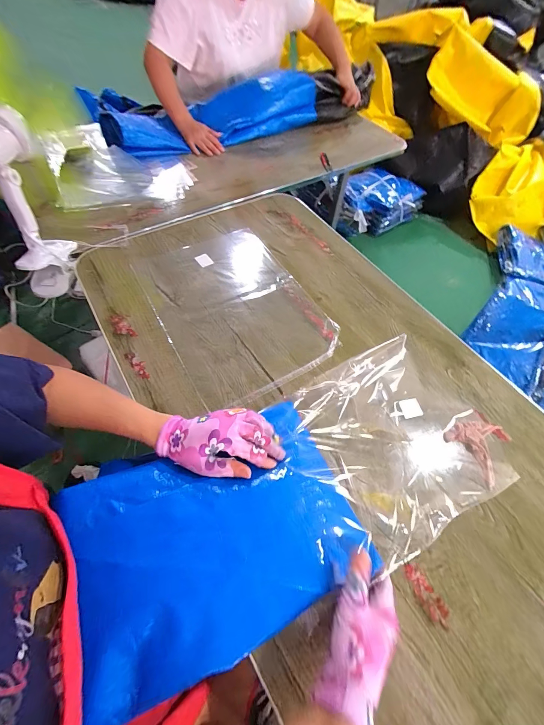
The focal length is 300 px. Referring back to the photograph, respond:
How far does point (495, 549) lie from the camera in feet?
1.333

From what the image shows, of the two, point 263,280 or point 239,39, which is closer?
point 263,280

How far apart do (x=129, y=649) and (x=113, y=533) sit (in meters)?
0.101

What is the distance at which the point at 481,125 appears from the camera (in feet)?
5.372

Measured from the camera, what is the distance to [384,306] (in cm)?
64.1

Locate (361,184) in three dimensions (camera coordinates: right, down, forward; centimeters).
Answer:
(45.7, -90.5, 152.0)

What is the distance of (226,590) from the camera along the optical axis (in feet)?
0.955

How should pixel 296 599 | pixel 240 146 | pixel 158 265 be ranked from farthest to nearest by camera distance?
pixel 240 146, pixel 158 265, pixel 296 599

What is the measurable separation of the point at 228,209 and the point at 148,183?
24.5 cm

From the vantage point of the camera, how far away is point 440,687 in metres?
0.332

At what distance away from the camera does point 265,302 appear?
24.97 inches

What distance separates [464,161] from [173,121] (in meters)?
1.368

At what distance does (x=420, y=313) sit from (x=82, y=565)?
67.9 cm

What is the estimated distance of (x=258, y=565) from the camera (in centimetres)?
30.6

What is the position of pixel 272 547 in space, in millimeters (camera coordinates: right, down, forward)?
(1, 198, 316)

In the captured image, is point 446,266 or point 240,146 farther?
point 446,266

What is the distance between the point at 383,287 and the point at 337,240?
0.610 ft

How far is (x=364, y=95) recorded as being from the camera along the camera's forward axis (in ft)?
4.059

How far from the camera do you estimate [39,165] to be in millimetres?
861

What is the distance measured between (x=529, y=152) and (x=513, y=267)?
715 mm

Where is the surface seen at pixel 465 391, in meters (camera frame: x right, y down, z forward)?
(0.353, 0.053, 0.542)

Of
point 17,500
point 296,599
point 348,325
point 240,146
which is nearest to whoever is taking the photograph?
point 17,500

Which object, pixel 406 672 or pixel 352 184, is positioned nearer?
pixel 406 672
